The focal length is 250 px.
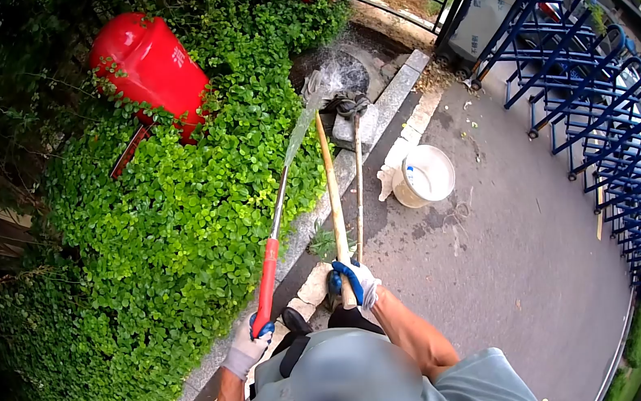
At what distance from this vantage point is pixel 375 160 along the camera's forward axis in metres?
1.473

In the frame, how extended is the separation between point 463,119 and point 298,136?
143.6 cm

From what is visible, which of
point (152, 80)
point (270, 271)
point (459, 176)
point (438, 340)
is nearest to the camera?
point (438, 340)

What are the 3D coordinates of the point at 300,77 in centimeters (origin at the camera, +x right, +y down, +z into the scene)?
(-13.0, -80.1, 148.5)

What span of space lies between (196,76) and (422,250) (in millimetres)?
1564

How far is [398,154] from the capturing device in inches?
59.26

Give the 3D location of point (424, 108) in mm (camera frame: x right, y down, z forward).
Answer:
(746, -654, 1593)

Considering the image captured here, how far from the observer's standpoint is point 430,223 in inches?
54.50

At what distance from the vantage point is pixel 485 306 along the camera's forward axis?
1.230 meters

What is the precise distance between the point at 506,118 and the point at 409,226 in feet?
4.429

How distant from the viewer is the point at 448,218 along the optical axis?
4.573ft

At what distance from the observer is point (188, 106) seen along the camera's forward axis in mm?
1086

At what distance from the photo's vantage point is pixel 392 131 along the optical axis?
152.3 centimetres

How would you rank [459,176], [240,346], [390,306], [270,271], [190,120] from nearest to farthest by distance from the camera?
1. [240,346]
2. [390,306]
3. [270,271]
4. [190,120]
5. [459,176]

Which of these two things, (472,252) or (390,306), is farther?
(472,252)

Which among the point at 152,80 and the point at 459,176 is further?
the point at 459,176

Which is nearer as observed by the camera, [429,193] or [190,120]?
[190,120]

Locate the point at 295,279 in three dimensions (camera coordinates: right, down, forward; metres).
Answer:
(-0.135, 0.424, 1.294)

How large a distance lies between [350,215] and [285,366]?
3.430 ft

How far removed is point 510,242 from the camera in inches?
52.79

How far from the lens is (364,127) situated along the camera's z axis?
130.1 cm

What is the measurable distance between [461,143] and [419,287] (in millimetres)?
1034

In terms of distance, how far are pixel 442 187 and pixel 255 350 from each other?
49.61 inches
